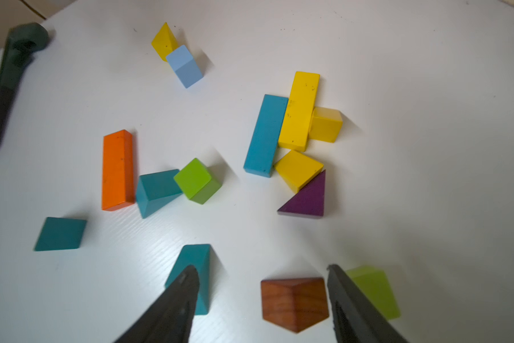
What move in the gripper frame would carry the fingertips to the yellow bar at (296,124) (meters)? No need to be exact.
right: 0.04, up: 0.03 and forward: 0.15
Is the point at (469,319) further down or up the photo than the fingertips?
down
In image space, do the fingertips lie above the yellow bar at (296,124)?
no
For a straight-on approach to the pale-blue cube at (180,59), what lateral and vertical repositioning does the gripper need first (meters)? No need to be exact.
left: 0.11 and up: 0.09
